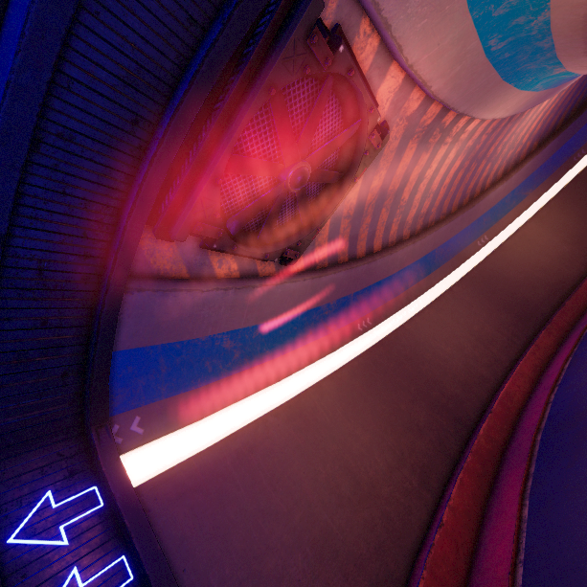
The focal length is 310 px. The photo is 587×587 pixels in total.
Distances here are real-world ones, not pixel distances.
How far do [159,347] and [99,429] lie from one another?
241 cm

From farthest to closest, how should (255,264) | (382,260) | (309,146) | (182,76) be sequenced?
(382,260), (255,264), (309,146), (182,76)

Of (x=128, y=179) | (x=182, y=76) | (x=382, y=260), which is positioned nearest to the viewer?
(x=182, y=76)

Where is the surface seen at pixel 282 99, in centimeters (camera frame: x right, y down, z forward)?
(-23, -421, 662)

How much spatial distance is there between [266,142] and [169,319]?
17.6ft

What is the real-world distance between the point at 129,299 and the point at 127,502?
4.29 m

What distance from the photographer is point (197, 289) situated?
29.9 ft

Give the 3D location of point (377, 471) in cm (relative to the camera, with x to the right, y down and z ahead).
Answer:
(317, 670, 1152)

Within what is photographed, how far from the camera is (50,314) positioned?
6086 mm

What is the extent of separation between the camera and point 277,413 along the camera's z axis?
11232 mm

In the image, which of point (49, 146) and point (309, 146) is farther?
point (309, 146)

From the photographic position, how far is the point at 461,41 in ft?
27.0

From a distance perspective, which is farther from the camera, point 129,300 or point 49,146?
point 129,300

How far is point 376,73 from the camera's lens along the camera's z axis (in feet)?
28.4

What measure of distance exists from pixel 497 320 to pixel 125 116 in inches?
979

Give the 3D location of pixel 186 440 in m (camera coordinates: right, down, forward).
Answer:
(-3.15, 4.30, 9.06)

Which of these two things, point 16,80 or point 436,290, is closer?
point 16,80

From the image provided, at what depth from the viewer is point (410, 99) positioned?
10.5 m

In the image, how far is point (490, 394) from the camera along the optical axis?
17.7m

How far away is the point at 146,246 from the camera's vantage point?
25.7 ft

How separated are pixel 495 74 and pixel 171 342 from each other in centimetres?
1390

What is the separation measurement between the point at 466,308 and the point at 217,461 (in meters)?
20.4

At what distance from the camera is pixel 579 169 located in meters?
29.6
